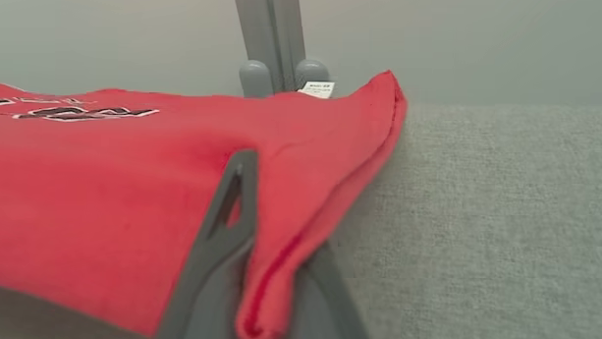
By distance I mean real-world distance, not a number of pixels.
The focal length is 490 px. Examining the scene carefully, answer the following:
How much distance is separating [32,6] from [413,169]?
1.935 ft

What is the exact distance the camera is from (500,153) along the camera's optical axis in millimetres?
252

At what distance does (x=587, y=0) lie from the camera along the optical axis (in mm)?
491

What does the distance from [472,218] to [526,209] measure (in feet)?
0.077

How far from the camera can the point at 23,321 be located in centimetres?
19.3

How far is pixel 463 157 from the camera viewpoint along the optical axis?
25.2 centimetres

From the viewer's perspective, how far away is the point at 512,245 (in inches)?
8.13

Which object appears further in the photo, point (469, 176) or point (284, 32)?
point (284, 32)

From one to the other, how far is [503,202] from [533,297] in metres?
0.049

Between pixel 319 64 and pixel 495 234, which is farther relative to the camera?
pixel 319 64

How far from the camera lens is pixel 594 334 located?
176mm

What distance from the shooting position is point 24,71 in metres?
0.684

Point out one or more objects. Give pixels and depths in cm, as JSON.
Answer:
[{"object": "desk", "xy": [598, 267], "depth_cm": 19.6}]

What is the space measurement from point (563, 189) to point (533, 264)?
49mm

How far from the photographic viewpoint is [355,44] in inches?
22.39

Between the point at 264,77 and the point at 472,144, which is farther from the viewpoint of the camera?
the point at 264,77

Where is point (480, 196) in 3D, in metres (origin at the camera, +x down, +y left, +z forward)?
(0.011, -0.079, 0.229)

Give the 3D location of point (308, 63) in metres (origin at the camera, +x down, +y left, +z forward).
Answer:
(-0.131, -0.009, 0.594)
